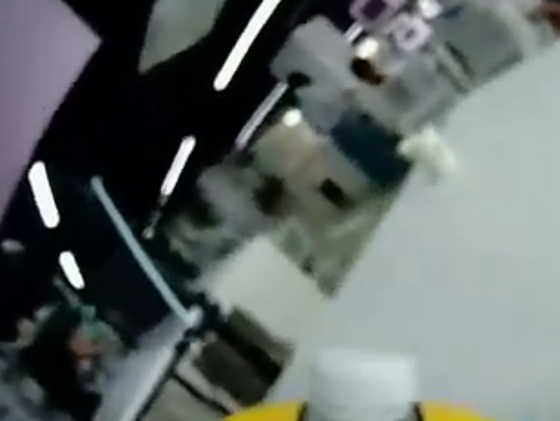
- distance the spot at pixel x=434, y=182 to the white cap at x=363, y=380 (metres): 0.608
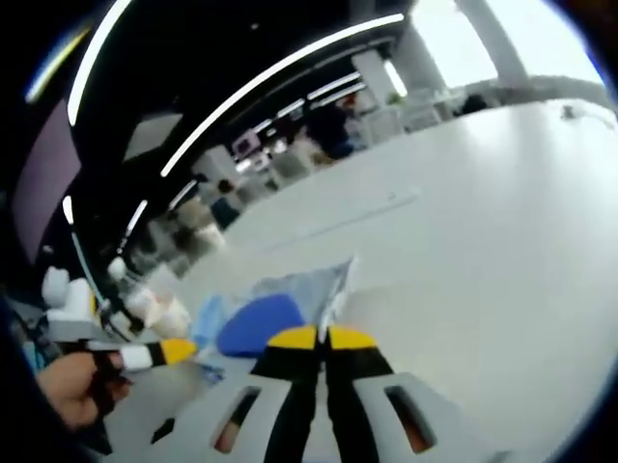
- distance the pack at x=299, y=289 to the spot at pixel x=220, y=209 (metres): 3.449
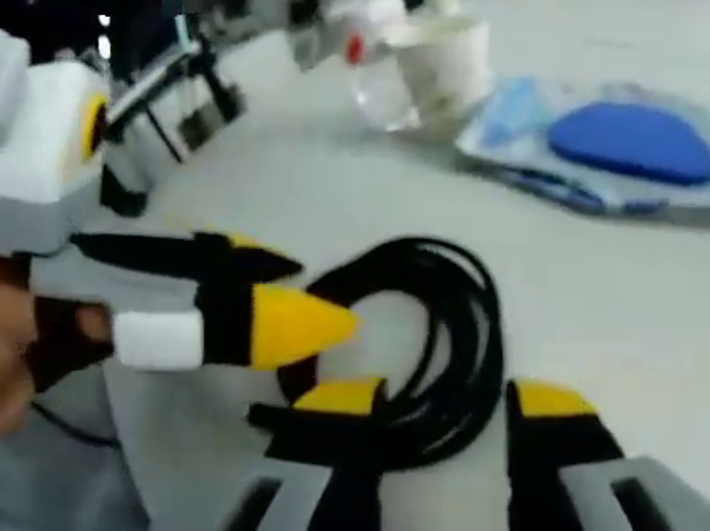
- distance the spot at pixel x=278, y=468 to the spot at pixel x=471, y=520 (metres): 0.074
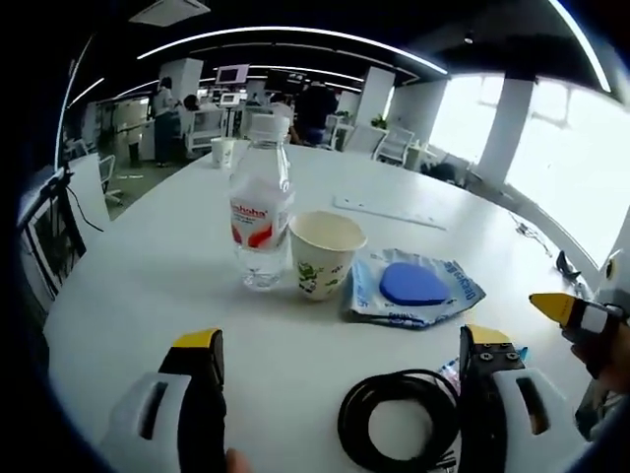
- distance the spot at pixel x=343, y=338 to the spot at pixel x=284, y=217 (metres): 0.132
